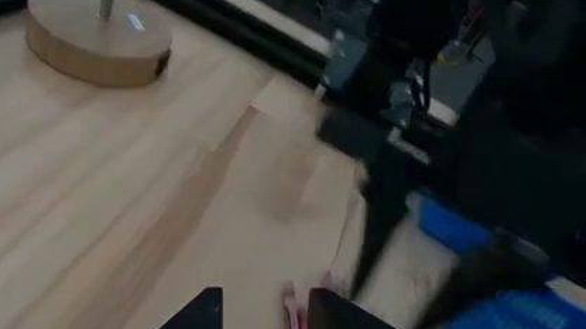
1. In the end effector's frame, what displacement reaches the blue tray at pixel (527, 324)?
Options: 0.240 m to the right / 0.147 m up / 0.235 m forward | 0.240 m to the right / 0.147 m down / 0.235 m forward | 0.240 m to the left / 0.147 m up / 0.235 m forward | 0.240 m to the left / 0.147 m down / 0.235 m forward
0.240 m to the right / 0.147 m down / 0.235 m forward
